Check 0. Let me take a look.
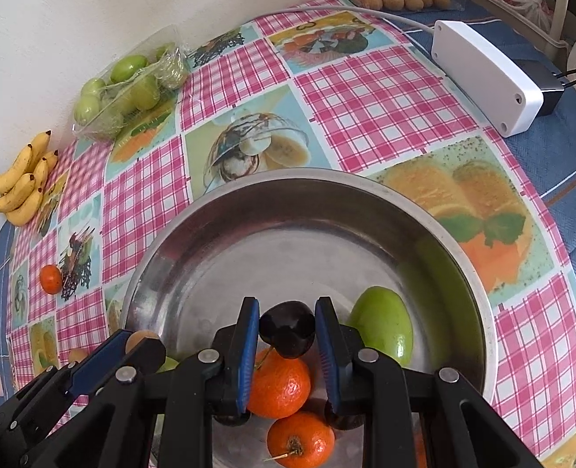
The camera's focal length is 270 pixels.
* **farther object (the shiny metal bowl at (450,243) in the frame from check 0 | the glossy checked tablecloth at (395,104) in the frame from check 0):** the glossy checked tablecloth
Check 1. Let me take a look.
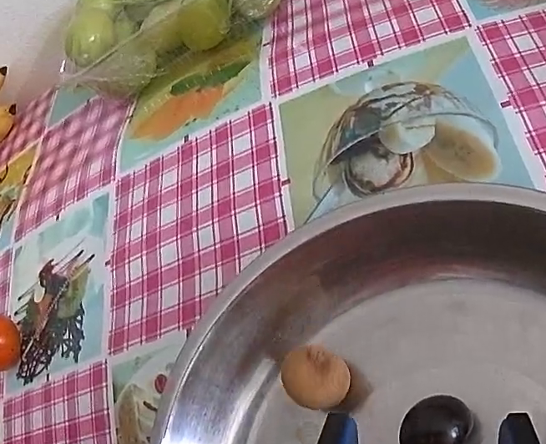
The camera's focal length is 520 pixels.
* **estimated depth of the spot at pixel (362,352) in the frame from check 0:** 0.080 m
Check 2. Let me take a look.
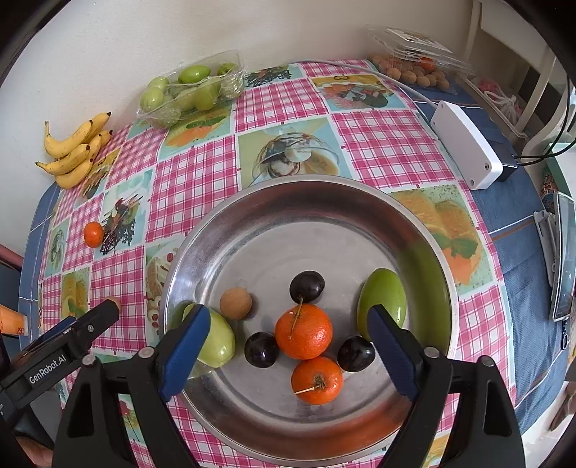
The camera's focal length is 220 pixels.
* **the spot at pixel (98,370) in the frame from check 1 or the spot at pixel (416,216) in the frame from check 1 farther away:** the spot at pixel (98,370) in the frame from check 1
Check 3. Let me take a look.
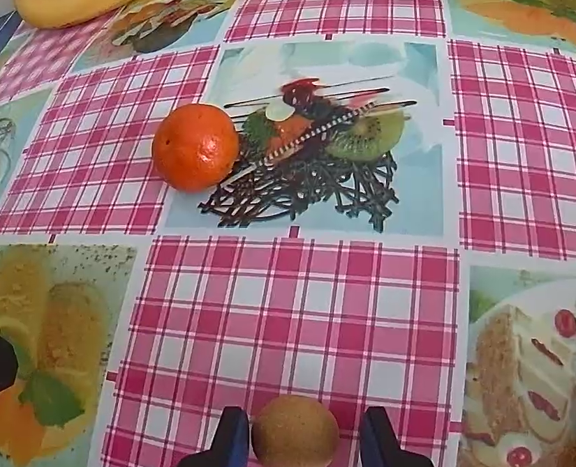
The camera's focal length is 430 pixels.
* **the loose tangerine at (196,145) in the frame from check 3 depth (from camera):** 0.163 m
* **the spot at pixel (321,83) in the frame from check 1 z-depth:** 0.294 m
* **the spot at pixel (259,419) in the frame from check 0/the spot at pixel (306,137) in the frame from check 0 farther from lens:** the spot at pixel (306,137) in the frame from check 0
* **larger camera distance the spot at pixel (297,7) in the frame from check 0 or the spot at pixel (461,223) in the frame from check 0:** the spot at pixel (297,7) in the frame from check 0
